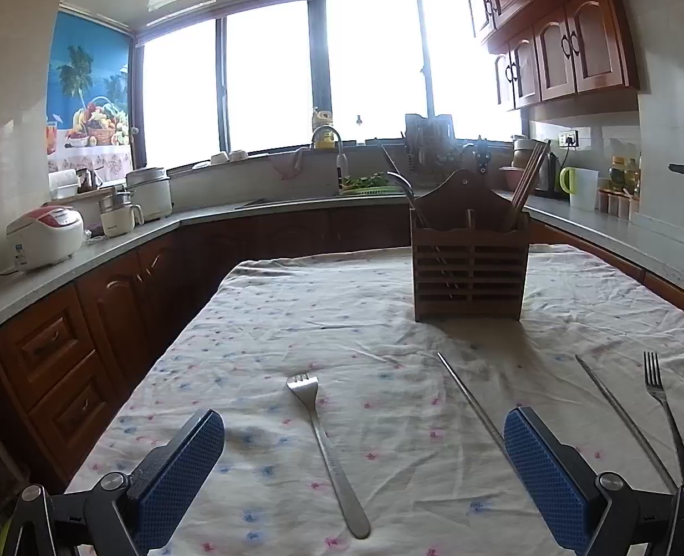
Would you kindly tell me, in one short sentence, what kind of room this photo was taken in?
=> It was taken in a kitchen.
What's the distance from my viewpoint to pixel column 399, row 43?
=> 71.5 inches
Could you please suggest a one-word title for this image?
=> Cutlery
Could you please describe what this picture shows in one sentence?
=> A gripper with two blue pads reaches over a table with a floral cloth, where forks, thin metal utensils and a slatted wooden utensil holder sit, with wooden cabinets, counters and bright windows behind.
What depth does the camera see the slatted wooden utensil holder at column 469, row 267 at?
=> 15.4 inches
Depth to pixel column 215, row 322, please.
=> 18.1 inches
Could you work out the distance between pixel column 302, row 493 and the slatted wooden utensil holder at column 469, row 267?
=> 12.2 inches
